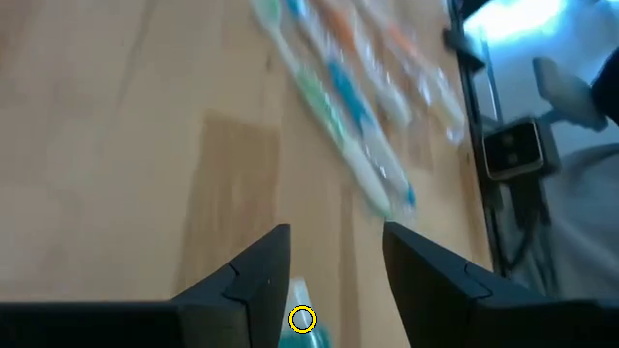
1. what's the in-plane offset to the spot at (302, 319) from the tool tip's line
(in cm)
left: 1.5 cm / down: 5.8 cm
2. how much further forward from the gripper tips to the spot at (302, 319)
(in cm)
1.9 cm
